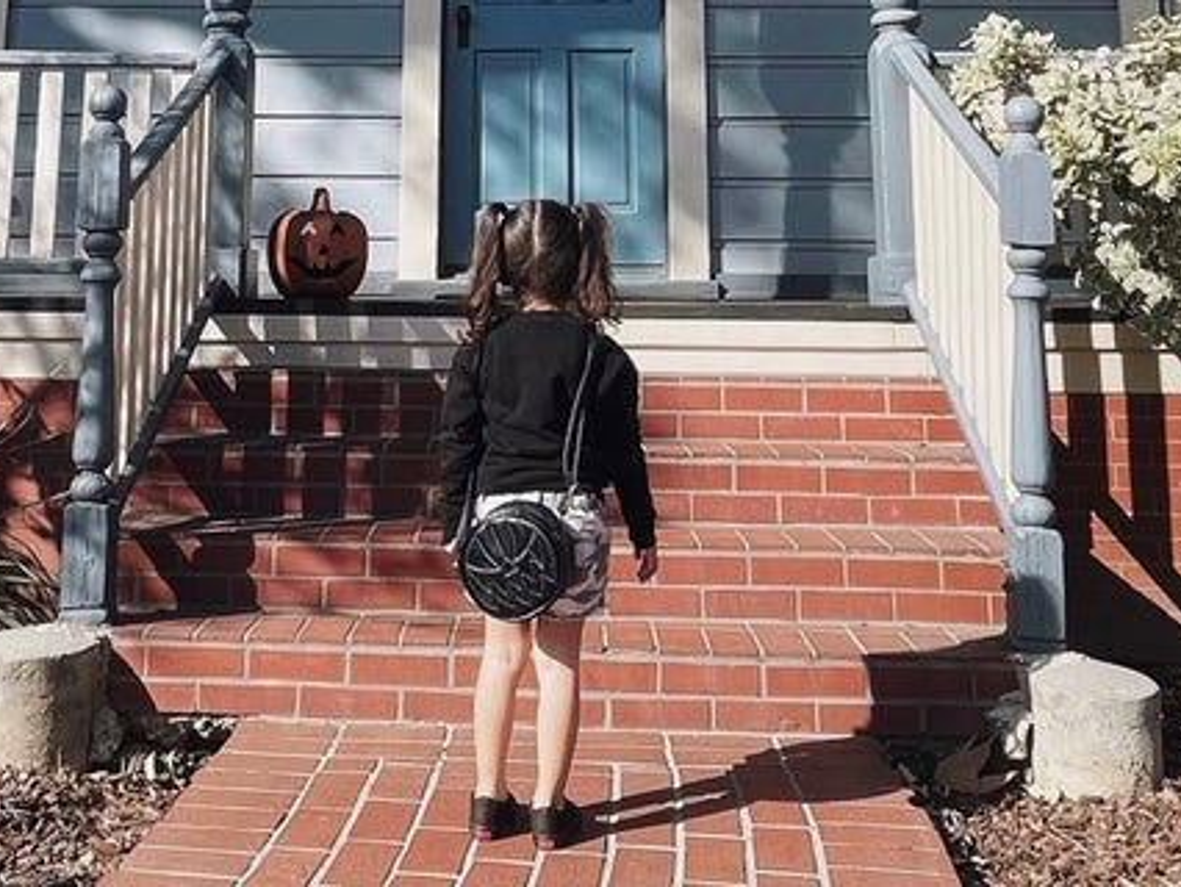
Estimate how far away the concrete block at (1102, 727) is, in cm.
260.2
